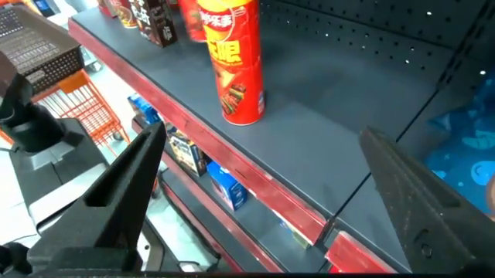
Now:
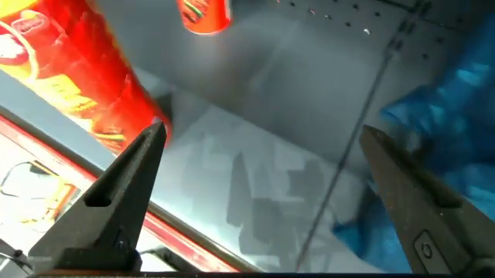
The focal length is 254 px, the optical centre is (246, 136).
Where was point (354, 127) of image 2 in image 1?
[401, 133]
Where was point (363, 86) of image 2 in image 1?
[414, 105]
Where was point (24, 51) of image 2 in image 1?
[230, 24]
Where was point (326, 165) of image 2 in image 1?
hidden
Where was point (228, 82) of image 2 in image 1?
[307, 90]
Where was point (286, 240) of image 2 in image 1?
[337, 189]
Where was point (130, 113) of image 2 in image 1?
[253, 78]
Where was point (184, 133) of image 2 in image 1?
[271, 115]
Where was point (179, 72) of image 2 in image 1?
[273, 81]
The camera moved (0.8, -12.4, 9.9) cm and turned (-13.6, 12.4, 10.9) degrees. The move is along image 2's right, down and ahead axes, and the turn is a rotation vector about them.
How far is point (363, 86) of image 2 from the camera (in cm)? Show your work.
Match in image 1: (414, 105)
Lens distortion: small
Without the rotation = (414, 105) rotated by (13.6, -12.4, -10.9) degrees = (339, 22)
Parallax in y = 22 − 86 = -64 px
Pixels from centre = 22 − 136 = -114 px
Depth = (focal length × move down − pixels from centre × move ahead) / parallax = (254 × (-12.4) − (-114) × 9.9) / (-64) = (-3149.6 − (-1128.6)) / (-64) = -2021 / (-64) = 31.6 cm
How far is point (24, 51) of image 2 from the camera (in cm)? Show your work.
Match in image 1: (230, 24)
Lens distortion: small
Without the rotation = (230, 24) rotated by (13.6, -12.4, -10.9) degrees = (134, -54)
Parallax in x = 134 − 24 = 110 px
Pixels from centre = 134 − 246 = -112 px
Depth = (focal length × move right − pixels from centre × move ahead) / parallax = (254 × 0.8 − (-112) × 9.9) / 110 = (203.2 − (-1108.8)) / 110 = 1312 / 110 = 11.9 cm
